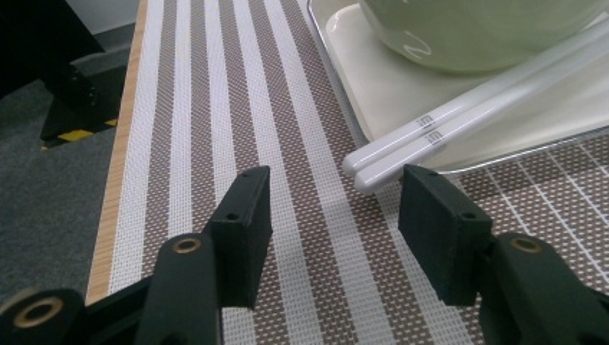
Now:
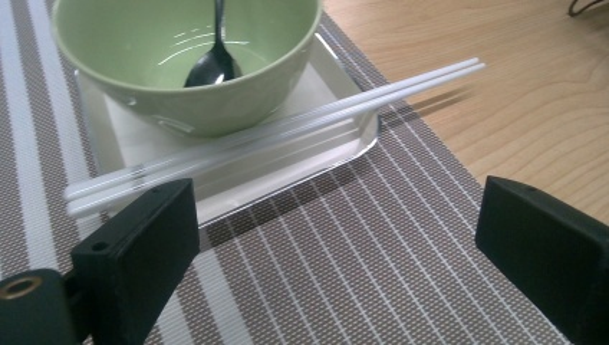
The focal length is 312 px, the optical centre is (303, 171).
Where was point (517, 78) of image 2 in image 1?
out of view
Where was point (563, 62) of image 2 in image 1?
out of view
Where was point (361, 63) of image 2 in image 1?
out of view
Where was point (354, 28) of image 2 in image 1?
out of view
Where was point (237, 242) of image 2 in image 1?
[507, 199]
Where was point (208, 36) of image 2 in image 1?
out of view
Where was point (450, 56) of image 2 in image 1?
out of view
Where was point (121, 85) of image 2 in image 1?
out of view
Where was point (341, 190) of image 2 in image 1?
out of view
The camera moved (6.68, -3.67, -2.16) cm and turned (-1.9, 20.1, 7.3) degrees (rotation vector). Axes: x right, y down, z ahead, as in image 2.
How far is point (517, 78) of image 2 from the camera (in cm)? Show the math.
Same point in image 1: out of view, so can't triangulate
Estimated depth ≈ 23.4 cm
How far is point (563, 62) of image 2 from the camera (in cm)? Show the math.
Same point in image 1: out of view, so can't triangulate
Estimated depth ≈ 24.6 cm
